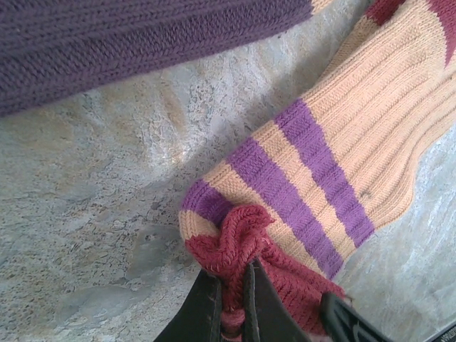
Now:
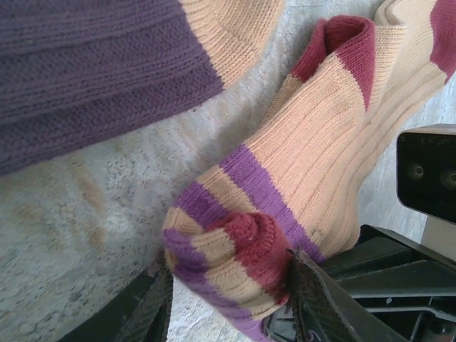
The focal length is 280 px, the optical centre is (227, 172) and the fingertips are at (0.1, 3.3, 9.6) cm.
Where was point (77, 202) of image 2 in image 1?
[162, 121]
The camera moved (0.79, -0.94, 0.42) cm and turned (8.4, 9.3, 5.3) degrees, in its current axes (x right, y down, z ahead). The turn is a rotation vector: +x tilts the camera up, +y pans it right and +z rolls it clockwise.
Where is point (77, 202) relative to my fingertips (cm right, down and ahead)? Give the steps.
Same point in image 1: (162, 121)
Lens distortion: small
With the camera's turn undone = (162, 121) rotated by (-8.4, -9.3, -5.3) degrees = (110, 170)
Shift in x = 110 − 77 = 33 px
Pixels from centre = 110 − 227 = -117 px
Depth = (focal length × move right − pixels from centre × move ahead) / shift = (280 × 0.79 − (-117) × 0.42) / 33 = (221.2 − (-49.14)) / 33 = 270.34 / 33 = 8.2 cm
Right of the camera = (x − centre x) × depth / focal length = (77 − 227) × 8.2 / 280 = -4.4 cm
Down from the camera = (y − centre y) × depth / focal length = (202 − 172) × 8.2 / 280 = 0.9 cm
From the fingertips = (right, down, depth) − fingertips = (-4.4, 0.9, 8.2) − (0.1, 3.3, 9.6) = (-4.5, -2.4, -1.4) cm
Would closing now pinch that exact spot? no
